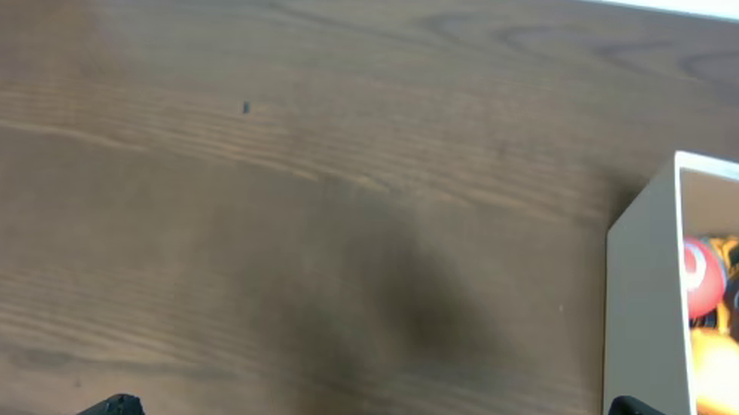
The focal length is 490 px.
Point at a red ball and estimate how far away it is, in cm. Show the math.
Position in the image: (702, 277)
Edges: (704, 243), (704, 314)
Span in pixels = 314 − 243 = 71 px
Actual span ≈ 4.8 cm
Distance = focal length × actual span ÷ span in pixels = 490 × 4.8 ÷ 71 = 33.1 cm
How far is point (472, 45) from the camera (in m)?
0.53
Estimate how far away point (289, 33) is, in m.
0.53
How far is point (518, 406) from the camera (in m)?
0.33
